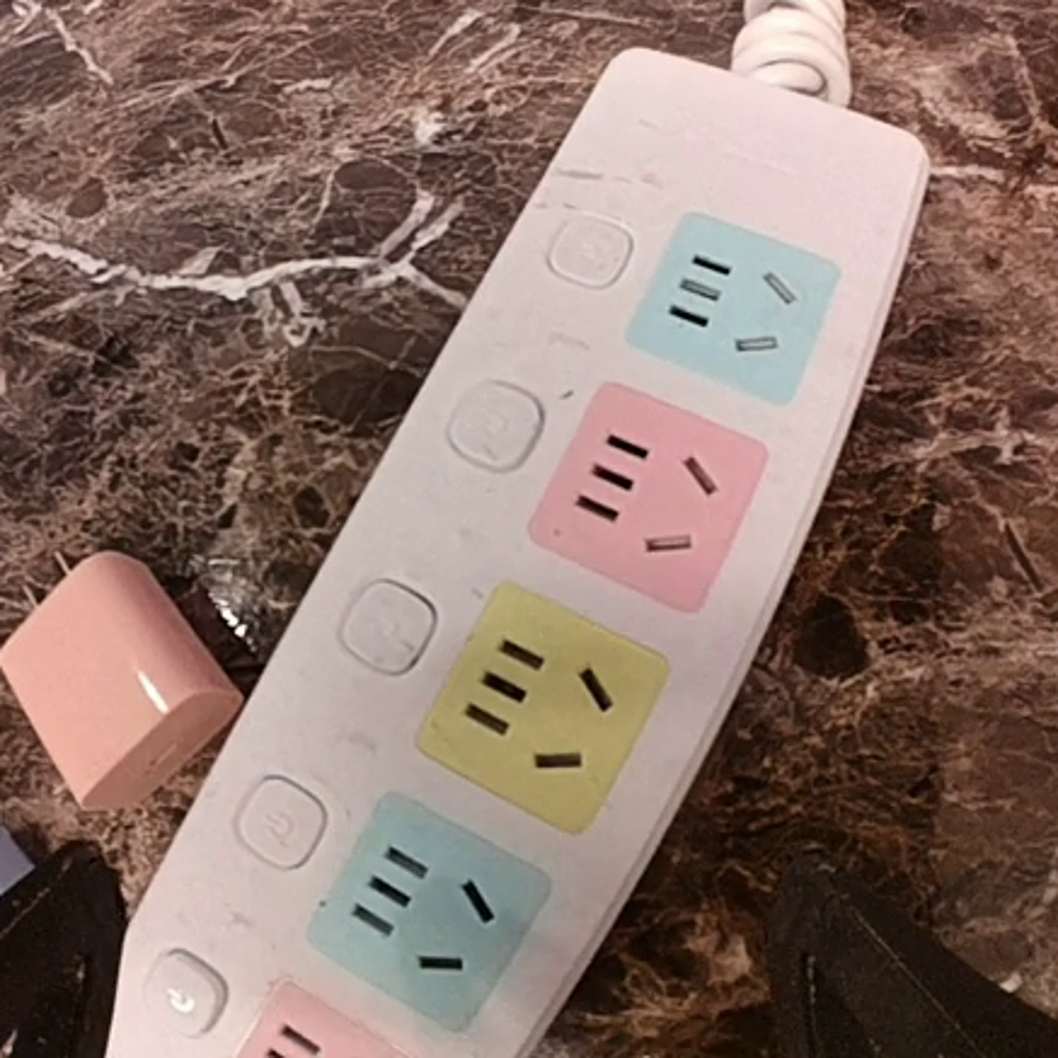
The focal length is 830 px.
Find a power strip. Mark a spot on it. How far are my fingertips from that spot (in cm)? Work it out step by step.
Where the fingertips would meet: pixel (447, 900), depth ≈ 9.4 cm
Power strip: pixel (427, 821), depth ≈ 13.5 cm
Ahead = object depth - fingertip depth = 13.5 - 9.4 = 4.1 cm
Right of the fingertips ≈ -0.3 cm
Down from the fingertips ≈ 0.7 cm
Total distance = √(ahead² + right² + down²) = √(4.1² + (-0.3)² + 0.7²) = 4.2 cm
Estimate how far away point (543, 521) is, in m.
0.147
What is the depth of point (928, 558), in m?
0.155
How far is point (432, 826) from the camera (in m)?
0.135
